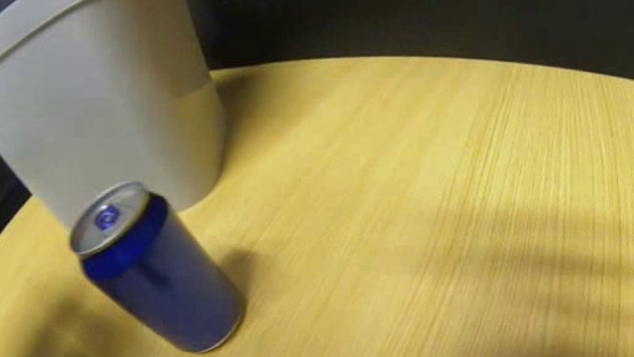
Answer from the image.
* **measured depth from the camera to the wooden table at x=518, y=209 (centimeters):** 25
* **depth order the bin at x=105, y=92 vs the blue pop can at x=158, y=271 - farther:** bin
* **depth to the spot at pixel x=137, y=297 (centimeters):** 19
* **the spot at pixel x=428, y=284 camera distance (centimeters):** 22
